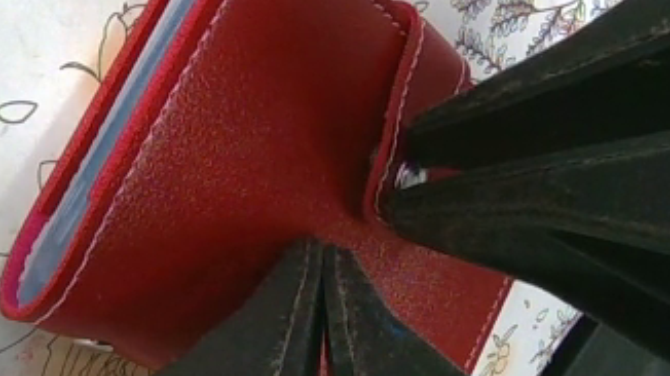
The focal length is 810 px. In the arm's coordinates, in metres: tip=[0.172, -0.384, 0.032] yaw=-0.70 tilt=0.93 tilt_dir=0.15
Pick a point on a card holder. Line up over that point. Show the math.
Card holder: at (241, 116)
Where the gripper would land: (319, 261)
Gap right in the picture ≈ -0.016 m
Gap up in the picture ≈ 0.028 m
Picture right, in the arm's axes = (cos(yaw), sin(yaw)) = (cos(-0.70), sin(-0.70)) = (0.765, -0.644)
Picture up, in the arm's axes = (-sin(yaw), cos(yaw)) = (0.644, 0.765)
Move = gap right × picture right + gap up × picture up = -0.016 × (0.765, -0.644) + 0.028 × (0.644, 0.765) = (0.006, 0.032) m
Goal = tip + move = (0.172, -0.384) + (0.006, 0.032) = (0.178, -0.352) m
Length of the move = √(0.006² + 0.032²) = 0.033 m
Lined up before moving (within 0.02 m)? 0.033 ≥ 0.02, so no
